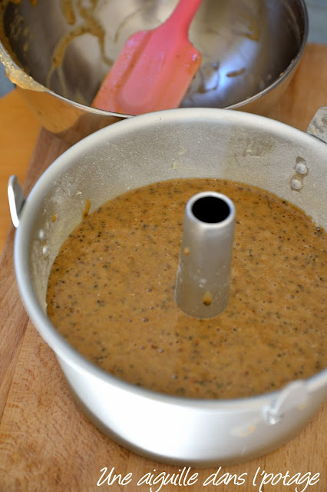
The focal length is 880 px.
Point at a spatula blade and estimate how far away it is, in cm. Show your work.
Location: (150, 73)
Edge pixels: (98, 108), (191, 44)
Size in the image = √((191 - 98)² + (108 - 44)²) = 113 px
Physical size ≈ 9.5 cm
Distance from the camera = focal length · physical size / size in the image = 880 · 9.5 / 113 = 74.0 cm
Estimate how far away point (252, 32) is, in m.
0.77
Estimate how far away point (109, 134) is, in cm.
57.8
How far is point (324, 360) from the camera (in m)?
0.54
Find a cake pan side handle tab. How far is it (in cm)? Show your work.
Location: (15, 199)
Edge pixels: (14, 174), (17, 227)
Size in the image = √((17 - 14)² + (227 - 174)²) = 53 px
Physical size ≈ 3.1 cm
Distance from the camera = focal length · physical size / size in the image = 880 · 3.1 / 53 = 51.5 cm
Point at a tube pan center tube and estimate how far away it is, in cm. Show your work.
Location: (206, 254)
Edge pixels: (199, 317), (212, 191)
Size in the image = √((212 - 199)² + (317 - 191)²) = 127 px
Physical size ≈ 7.2 cm
Distance from the camera = focal length · physical size / size in the image = 880 · 7.2 / 127 = 49.9 cm
